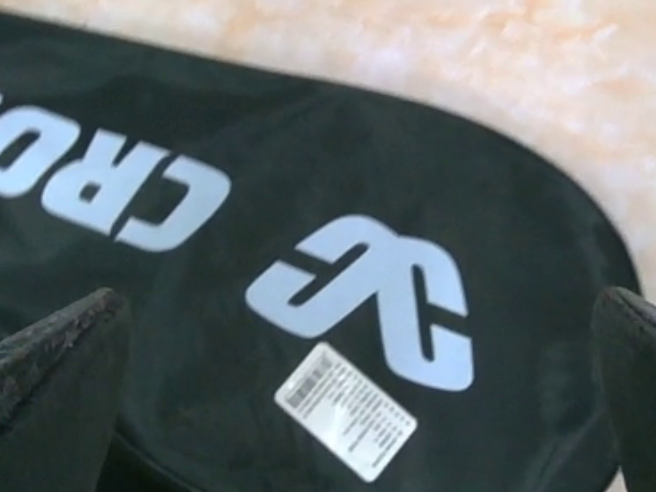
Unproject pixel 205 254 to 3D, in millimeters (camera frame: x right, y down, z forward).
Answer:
(-58, 3, 379)

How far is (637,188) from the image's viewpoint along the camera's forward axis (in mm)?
416

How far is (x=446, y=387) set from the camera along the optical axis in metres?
0.363

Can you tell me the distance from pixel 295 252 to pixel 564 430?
15.2 cm

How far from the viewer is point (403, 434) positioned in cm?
35.8

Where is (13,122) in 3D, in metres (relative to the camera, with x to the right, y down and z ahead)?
(-0.160, -0.064, 0.402)

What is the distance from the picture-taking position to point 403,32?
0.440 m

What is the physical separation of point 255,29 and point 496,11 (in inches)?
5.59

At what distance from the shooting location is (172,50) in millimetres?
421

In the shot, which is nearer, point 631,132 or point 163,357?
point 163,357

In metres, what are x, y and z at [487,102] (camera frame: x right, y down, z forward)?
(0.091, -0.082, 0.429)

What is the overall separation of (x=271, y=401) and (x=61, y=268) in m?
0.122

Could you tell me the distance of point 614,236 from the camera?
1.250 feet

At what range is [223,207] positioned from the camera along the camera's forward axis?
38.2 cm

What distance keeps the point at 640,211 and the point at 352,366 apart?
0.183 meters

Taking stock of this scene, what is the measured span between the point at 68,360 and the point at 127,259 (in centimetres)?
26.7

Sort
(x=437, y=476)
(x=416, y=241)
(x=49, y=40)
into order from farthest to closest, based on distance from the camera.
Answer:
(x=49, y=40)
(x=416, y=241)
(x=437, y=476)

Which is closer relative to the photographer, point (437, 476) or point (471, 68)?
point (437, 476)

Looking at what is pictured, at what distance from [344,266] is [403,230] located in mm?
35

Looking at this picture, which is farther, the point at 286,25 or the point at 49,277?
the point at 286,25

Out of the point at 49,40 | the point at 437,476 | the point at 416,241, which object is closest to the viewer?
the point at 437,476

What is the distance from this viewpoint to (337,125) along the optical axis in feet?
1.319

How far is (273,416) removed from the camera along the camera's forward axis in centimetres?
36.3
